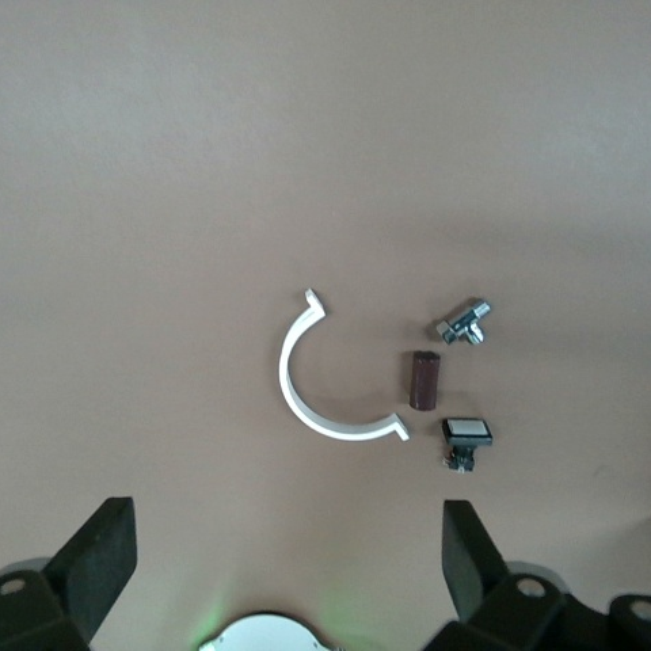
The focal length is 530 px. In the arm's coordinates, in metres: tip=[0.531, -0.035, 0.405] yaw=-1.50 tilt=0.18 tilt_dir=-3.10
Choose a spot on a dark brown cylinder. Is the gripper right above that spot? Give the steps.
Dark brown cylinder: pixel (427, 362)
Going straight down, the gripper lands at: (313, 287)
Offset right in the picture ≈ 0.121 m
Offset up in the picture ≈ -0.080 m
Picture right, in the arm's axes = (cos(yaw), sin(yaw)) = (cos(-1.50), sin(-1.50)) = (0.071, -0.997)
Picture up, in the arm's axes = (-sin(yaw), cos(yaw)) = (0.997, 0.071)
Move = offset right × picture right + offset up × picture up = 0.121 × (0.071, -0.997) + (-0.080) × (0.997, 0.071) = (-0.071, -0.126) m
Target = tip + move = (0.531, -0.035) + (-0.071, -0.126) = (0.460, -0.161) m
Length of the move = √((-0.071)² + (-0.126)²) = 0.145 m
Lined up (within 0.02 m)? 0.145 ≥ 0.02, so no
